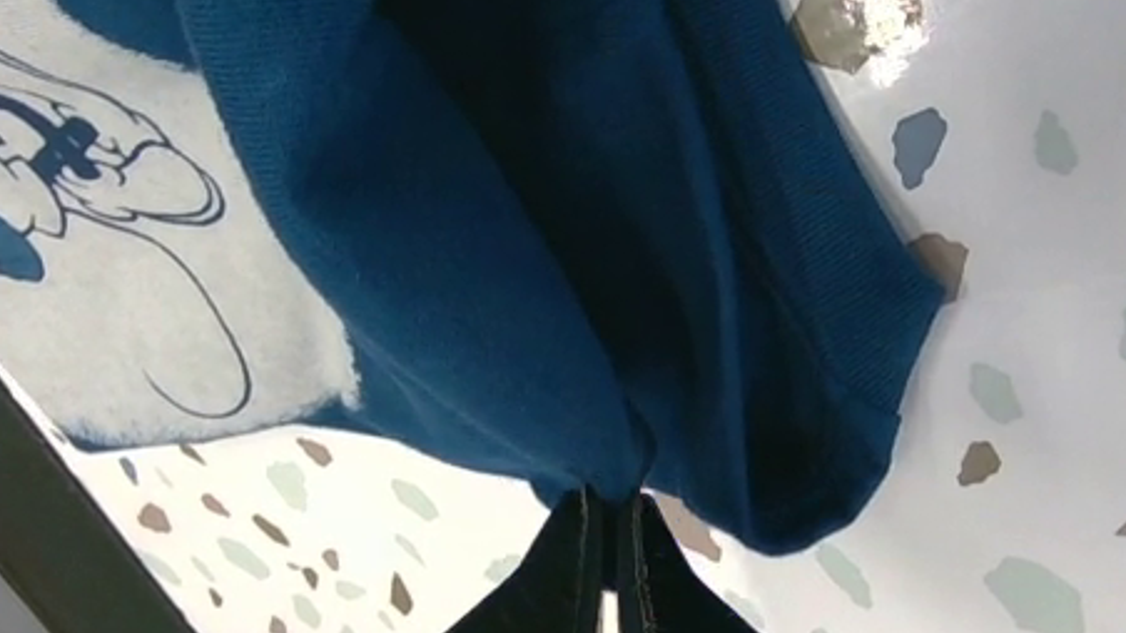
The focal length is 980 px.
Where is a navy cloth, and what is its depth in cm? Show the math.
Pixel: (477, 16)
Endpoints: (277, 233), (776, 6)
Size in the image = sqrt((776 - 277)^2 + (233 - 6)^2) = 548 px
Physical size ≈ 7.3 cm
Distance from the camera = focal length * physical size / size in the image = 980 * 7.3 / 548 = 13.1 cm
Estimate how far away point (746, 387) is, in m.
0.161
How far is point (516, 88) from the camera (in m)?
0.148
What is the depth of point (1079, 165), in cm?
12.9
